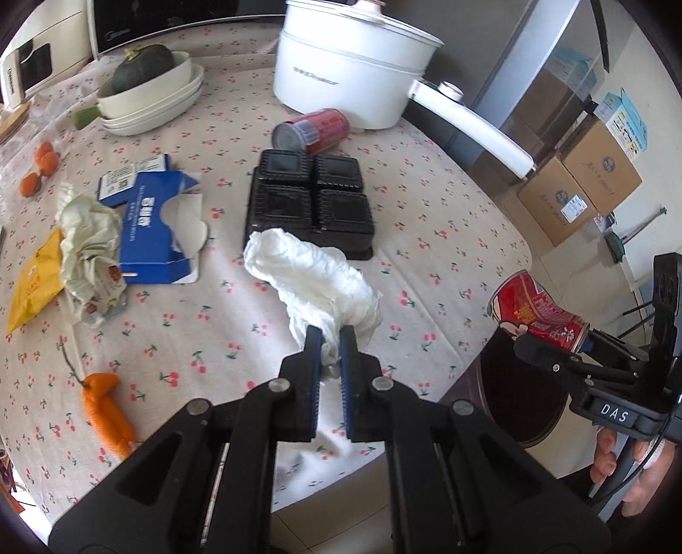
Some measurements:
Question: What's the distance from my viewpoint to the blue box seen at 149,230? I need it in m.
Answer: 0.176 m.

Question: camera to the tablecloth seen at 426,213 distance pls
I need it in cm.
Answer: 28.9 cm.

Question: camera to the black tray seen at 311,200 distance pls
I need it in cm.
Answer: 22.0 cm.

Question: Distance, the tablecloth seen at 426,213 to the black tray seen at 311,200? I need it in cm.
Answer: 14.7 cm.

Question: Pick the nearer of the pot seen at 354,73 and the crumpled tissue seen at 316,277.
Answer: The crumpled tissue.

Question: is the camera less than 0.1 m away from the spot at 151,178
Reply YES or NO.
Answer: NO.

